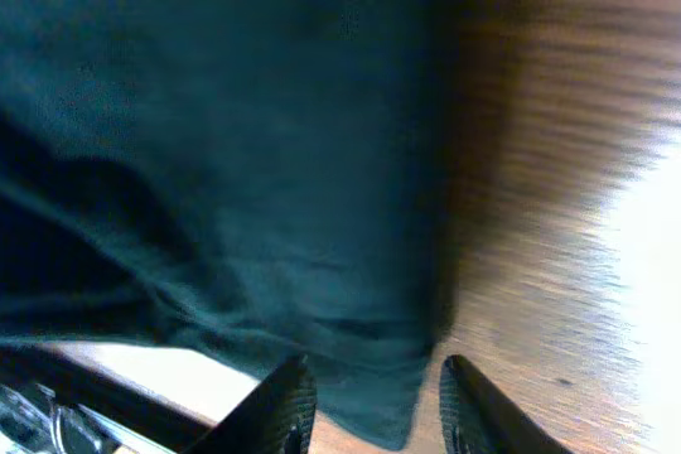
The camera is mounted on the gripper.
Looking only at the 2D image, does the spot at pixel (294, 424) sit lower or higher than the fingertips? lower
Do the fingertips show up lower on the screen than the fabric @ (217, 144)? yes
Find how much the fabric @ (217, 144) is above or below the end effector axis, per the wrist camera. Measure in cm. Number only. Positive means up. 5.2
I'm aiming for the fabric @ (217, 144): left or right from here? left
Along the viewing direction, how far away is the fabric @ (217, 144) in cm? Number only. 8.1
